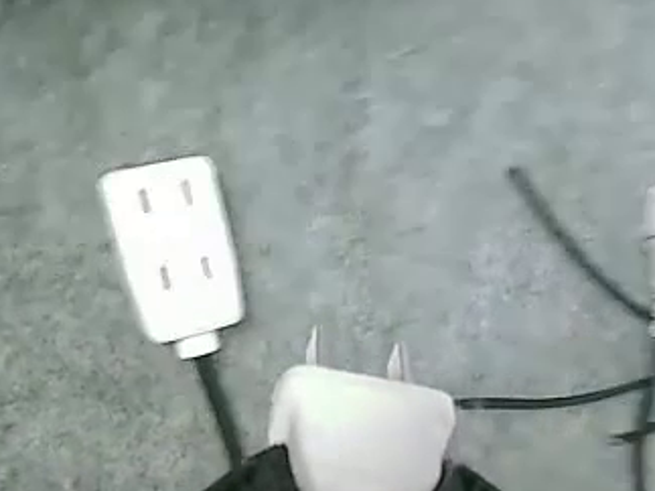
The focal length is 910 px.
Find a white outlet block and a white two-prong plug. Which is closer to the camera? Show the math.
White outlet block: at (171, 254), depth ≈ 25.7 cm
White two-prong plug: at (359, 465), depth ≈ 12.7 cm
Compare the depths: 12.7 < 25.7
Closer: white two-prong plug
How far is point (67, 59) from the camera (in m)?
0.255
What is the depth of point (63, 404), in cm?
26.5
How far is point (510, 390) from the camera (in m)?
0.330
